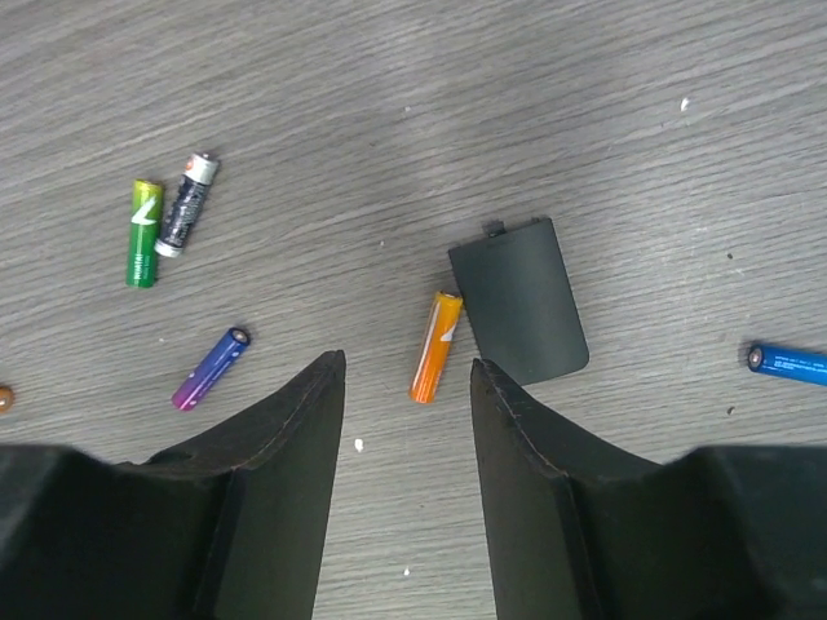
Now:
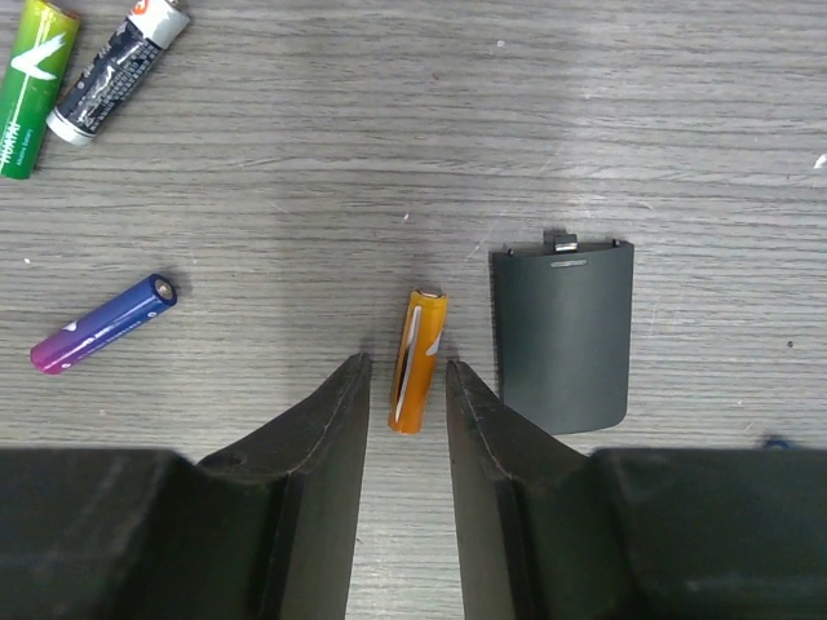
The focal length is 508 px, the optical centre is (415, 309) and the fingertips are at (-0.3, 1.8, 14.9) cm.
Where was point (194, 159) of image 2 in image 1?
[240, 246]
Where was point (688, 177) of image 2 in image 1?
[578, 151]
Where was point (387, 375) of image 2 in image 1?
[402, 364]
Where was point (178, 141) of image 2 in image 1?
[229, 238]
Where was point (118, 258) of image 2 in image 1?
[211, 324]
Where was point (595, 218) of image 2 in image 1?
[517, 204]
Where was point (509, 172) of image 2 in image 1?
[443, 190]
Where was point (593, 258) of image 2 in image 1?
[520, 234]
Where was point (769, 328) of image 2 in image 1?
[704, 248]
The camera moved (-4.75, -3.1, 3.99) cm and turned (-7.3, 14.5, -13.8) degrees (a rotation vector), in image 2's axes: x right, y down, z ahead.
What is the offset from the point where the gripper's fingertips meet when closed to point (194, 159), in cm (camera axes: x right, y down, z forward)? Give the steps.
Same point in image 1: (240, 246)
Lens distortion: small
With the camera's turn undone = (240, 246) rotated by (7.3, -14.5, 13.8) degrees = (104, 102)
Disparity in x = 104 - 194 = -90 px
Pixels from centre = 104 - 415 = -311 px
Depth = (focal length * move right - pixels from centre * move ahead) / disparity = (508 * (-4.75) - (-311) * 3.99) / (-90) = (-2413 - (-1240.89)) / (-90) = -1172.11 / (-90) = 13.0 cm
Right of the camera = (x - centre x) * depth / focal length = (194 - 415) * 13.0 / 508 = -5.7 cm
Down from the camera = (y - centre y) * depth / focal length = (159 - 309) * 13.0 / 508 = -3.8 cm
From the fingertips = (right, down, depth) - fingertips = (-5.7, -3.8, 13.0) - (-0.3, 1.8, 14.9) = (-5.4, -5.6, -1.9) cm
Would closing now pinch that exact spot? no
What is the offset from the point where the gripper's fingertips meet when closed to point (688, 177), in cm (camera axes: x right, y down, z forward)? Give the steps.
Same point in image 1: (578, 151)
Lens distortion: small
With the camera's turn undone = (578, 151) rotated by (7.3, -14.5, 13.8) degrees = (489, 117)
Disparity in x = 489 - 688 = -199 px
Pixels from centre = 489 - 415 = 74 px
Depth = (focal length * move right - pixels from centre * move ahead) / disparity = (508 * (-4.75) - 74 * 3.99) / (-199) = (-2413 - 295.26) / (-199) = -2708.26 / (-199) = 13.6 cm
Right of the camera = (x - centre x) * depth / focal length = (688 - 415) * 13.6 / 508 = 7.3 cm
Down from the camera = (y - centre y) * depth / focal length = (177 - 309) * 13.6 / 508 = -3.5 cm
From the fingertips = (right, down, depth) - fingertips = (7.3, -3.5, 13.6) - (-0.3, 1.8, 14.9) = (7.6, -5.3, -1.3) cm
Would closing now pinch that exact spot? no
